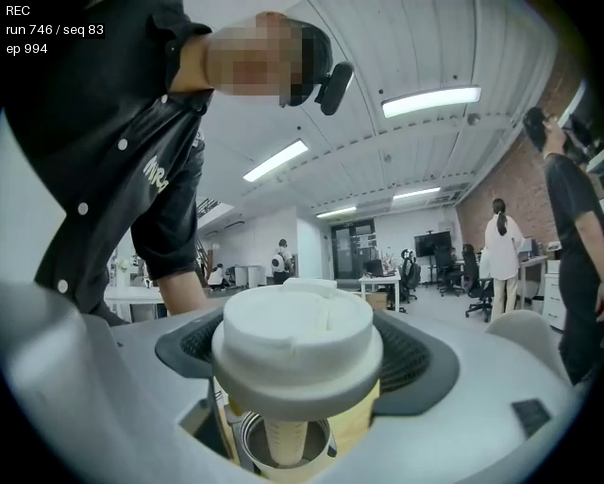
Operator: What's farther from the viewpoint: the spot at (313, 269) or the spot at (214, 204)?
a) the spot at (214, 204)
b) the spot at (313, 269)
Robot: a
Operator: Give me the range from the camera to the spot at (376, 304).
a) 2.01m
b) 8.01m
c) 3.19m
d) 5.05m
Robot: a
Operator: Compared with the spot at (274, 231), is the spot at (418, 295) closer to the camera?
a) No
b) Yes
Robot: b
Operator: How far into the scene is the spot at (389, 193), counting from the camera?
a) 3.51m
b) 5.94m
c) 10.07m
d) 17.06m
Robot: a
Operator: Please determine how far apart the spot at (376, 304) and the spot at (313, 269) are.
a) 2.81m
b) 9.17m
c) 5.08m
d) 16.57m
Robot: a
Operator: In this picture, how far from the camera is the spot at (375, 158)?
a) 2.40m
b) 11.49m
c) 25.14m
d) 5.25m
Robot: a
